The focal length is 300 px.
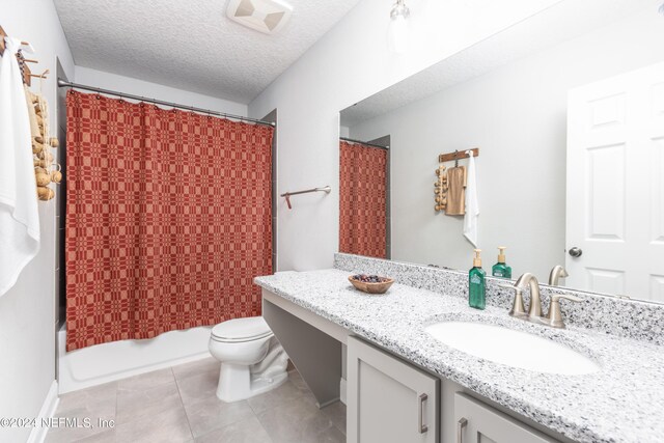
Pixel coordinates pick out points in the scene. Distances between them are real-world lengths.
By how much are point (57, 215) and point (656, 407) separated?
2640mm

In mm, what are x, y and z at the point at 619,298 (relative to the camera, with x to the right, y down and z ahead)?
(796, 212, 824)

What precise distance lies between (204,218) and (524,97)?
7.24 ft

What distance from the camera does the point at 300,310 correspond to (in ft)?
4.10

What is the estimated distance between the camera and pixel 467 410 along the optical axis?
23.8 inches

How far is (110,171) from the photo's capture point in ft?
6.72

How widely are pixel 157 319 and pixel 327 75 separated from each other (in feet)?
6.89

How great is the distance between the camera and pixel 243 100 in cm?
308

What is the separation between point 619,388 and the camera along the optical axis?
1.80 ft

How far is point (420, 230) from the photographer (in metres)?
1.41

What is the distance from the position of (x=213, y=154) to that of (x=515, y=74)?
2.12 m

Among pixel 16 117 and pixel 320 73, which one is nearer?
pixel 16 117

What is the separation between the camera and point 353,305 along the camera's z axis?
3.56ft

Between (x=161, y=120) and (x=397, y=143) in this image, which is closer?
(x=397, y=143)

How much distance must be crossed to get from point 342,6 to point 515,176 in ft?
4.62

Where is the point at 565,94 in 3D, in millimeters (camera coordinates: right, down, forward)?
(733, -396, 933)

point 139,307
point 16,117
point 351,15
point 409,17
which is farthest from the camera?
point 139,307

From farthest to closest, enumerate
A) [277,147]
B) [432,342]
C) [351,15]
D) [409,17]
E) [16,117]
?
1. [277,147]
2. [351,15]
3. [409,17]
4. [16,117]
5. [432,342]

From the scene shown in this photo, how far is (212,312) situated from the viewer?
2.42 meters

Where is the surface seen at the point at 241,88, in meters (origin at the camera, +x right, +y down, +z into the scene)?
(-0.85, -1.24, 2.79)

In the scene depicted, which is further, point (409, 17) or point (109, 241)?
point (109, 241)

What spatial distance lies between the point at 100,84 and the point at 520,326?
3271 mm

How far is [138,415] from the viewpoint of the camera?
166 centimetres
